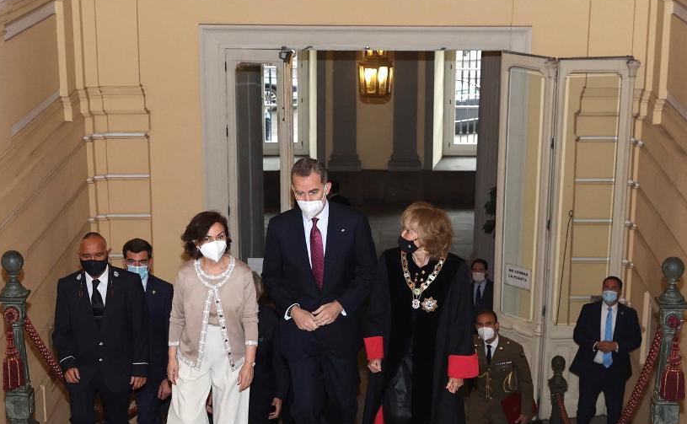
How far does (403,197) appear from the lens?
760 inches

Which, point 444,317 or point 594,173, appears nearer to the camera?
point 444,317

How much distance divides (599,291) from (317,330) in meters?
5.28

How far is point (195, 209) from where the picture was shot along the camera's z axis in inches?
458

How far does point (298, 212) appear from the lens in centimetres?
658

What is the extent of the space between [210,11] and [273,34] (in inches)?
24.2

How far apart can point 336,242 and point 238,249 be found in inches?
215

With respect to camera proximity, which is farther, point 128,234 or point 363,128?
point 363,128

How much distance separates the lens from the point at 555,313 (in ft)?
37.0

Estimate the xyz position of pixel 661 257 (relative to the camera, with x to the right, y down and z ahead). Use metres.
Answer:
(2.59, 0.37, 10.10)

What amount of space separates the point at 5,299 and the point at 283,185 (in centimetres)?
517

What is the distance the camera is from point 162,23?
36.9ft

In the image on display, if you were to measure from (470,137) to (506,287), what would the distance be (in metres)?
8.61

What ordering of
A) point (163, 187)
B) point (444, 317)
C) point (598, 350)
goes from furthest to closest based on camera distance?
point (163, 187) > point (598, 350) > point (444, 317)

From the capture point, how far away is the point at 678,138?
9847mm

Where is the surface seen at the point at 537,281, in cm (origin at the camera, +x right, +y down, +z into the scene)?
(175, 62, 1118)

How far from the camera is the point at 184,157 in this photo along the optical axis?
37.8ft

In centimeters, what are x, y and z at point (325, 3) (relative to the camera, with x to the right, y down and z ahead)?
(-16, -189, 1122)

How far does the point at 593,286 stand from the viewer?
11.3m

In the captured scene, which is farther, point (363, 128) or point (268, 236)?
point (363, 128)

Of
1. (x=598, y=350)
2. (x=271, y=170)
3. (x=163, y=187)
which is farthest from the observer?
(x=271, y=170)

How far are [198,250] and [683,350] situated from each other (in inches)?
175

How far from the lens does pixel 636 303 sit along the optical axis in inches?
439
